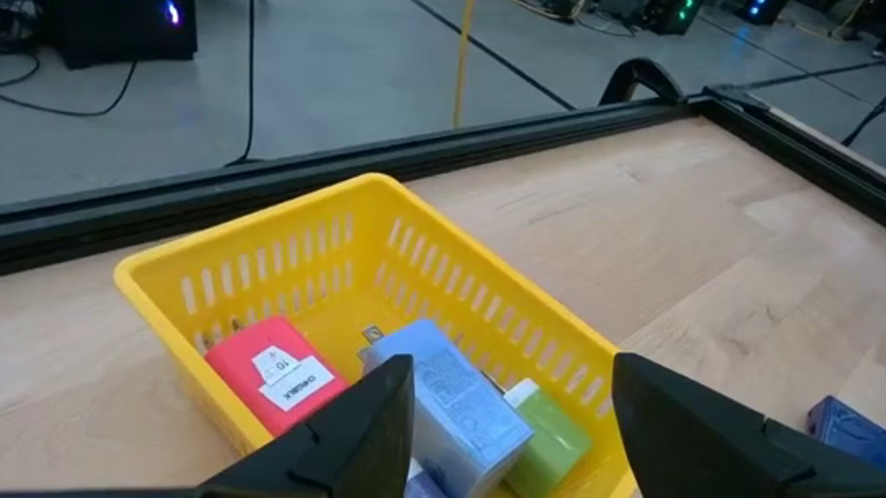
Query: Along the gripper frame's vertical axis, how far is the blue block @ (x=838, y=425) from where the gripper points?
1: up 3.8 in 2: down 3.8 in
Result: 2
Query: Robot, how far are your fingertips from the red block @ (x=266, y=360)?
1: 4.0 in 2: 7.0 in 3: 12.2 in
Result: 1
Query: In gripper-forward terms, how far away is the yellow tray @ (x=349, y=258) from the tips?
1: 2.2 in 2: 5.0 in 3: 3.3 in
Result: 2
Query: Quick one: lateral offset from the jaws to the yellow tray @ (x=349, y=258)?
1: left 2.4 in 2: right 2.4 in
Result: 1
Query: Can you confirm the blue block @ (x=838, y=425) lies to the right of the end effector?
1: No 2: Yes
Result: 2
